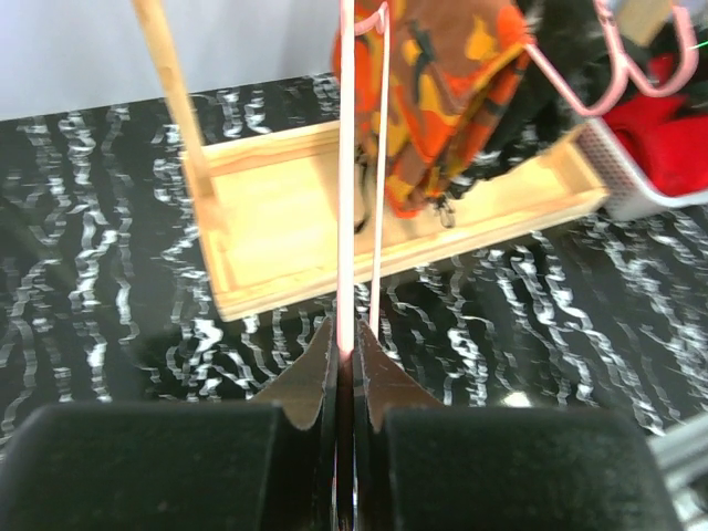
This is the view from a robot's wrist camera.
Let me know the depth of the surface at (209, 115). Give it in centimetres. Around 68.0 centimetres.
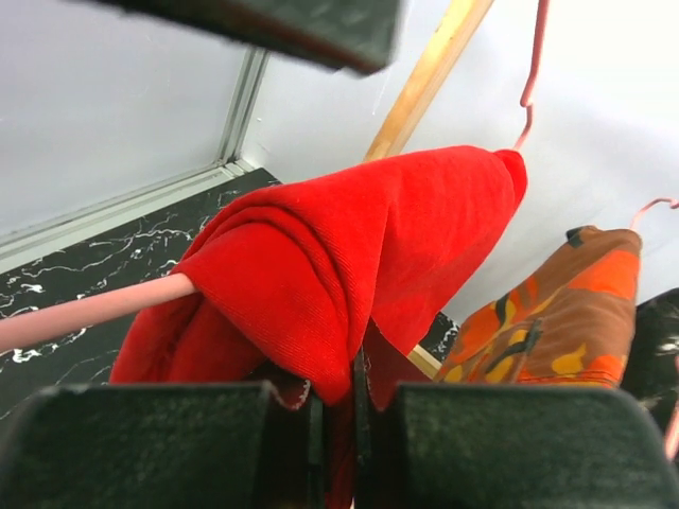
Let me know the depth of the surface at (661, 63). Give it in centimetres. Around 48.2 centimetres.
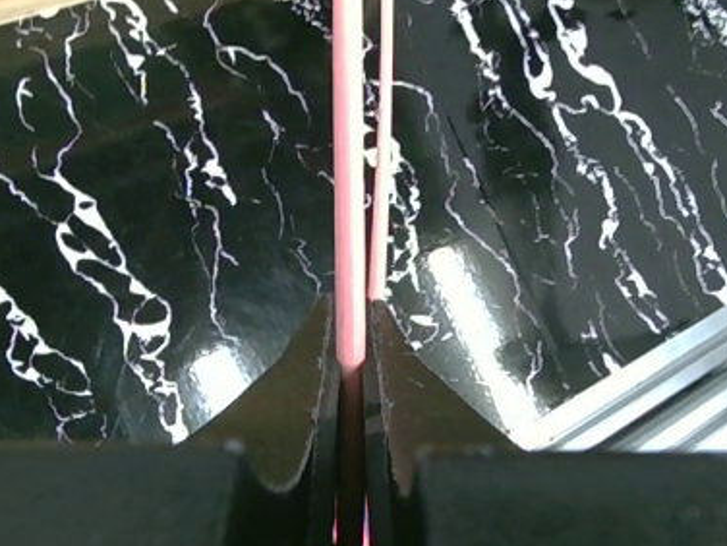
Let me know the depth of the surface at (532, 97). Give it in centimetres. Around 47.3 centimetres.
